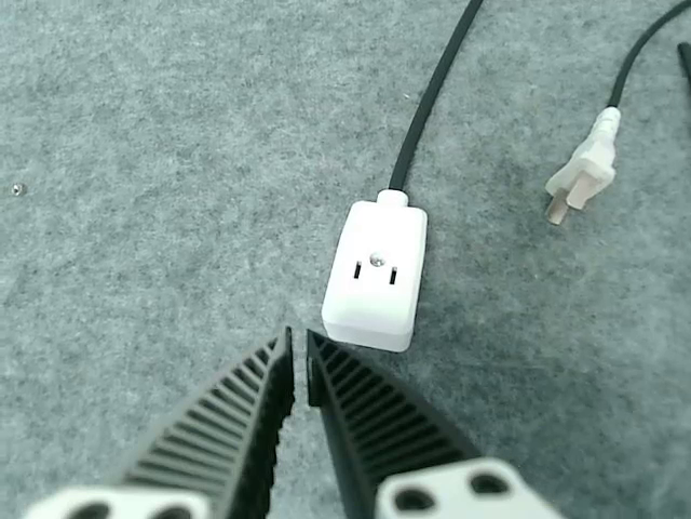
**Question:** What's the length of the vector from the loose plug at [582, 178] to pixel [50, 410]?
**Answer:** Roughly 20.7 centimetres.

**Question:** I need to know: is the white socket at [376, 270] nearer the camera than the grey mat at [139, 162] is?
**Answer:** Yes.

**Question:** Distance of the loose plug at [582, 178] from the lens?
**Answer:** Roughly 16.9 centimetres.

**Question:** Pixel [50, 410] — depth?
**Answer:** Roughly 17.9 centimetres.

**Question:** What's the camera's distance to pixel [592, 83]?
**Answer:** Roughly 20.0 centimetres.

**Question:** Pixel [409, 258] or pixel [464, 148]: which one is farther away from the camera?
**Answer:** Pixel [464, 148].

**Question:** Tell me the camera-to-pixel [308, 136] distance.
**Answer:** Roughly 20.7 centimetres.

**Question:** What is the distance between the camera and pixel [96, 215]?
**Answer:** Roughly 20.5 centimetres.

